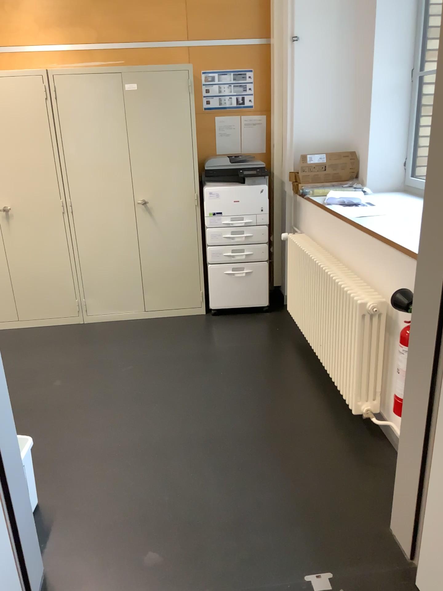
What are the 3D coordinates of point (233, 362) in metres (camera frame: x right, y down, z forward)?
(0.08, 0.49, 3.25)

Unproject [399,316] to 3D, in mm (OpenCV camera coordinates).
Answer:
(733, 112, 2014)

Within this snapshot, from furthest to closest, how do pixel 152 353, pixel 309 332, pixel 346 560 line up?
pixel 152 353
pixel 309 332
pixel 346 560

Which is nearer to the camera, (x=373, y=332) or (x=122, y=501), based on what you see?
(x=122, y=501)

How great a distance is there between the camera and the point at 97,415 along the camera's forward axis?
2693 millimetres

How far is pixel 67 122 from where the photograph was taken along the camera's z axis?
3508 millimetres

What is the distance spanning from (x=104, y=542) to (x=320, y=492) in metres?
0.90

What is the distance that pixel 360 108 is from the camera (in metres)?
3.75

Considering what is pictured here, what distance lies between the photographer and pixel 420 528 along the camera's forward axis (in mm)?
1566

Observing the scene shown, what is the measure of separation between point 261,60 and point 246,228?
1.40 m

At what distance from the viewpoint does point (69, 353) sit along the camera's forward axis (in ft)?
11.4

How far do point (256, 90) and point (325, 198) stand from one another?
131 cm

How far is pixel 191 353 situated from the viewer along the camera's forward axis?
3.40 meters

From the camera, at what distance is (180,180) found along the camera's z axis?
3.75m

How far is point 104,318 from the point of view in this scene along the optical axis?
4.02m

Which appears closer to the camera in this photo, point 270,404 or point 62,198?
point 270,404

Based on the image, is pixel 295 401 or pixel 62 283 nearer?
pixel 295 401

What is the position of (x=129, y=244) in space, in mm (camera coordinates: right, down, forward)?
(-716, -347, 3852)

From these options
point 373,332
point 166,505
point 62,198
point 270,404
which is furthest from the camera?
point 62,198

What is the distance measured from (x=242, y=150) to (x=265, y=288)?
1203 mm

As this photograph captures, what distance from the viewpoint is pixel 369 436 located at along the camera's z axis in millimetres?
2430

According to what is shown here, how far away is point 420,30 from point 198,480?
326 centimetres

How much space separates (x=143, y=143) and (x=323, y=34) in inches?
60.7
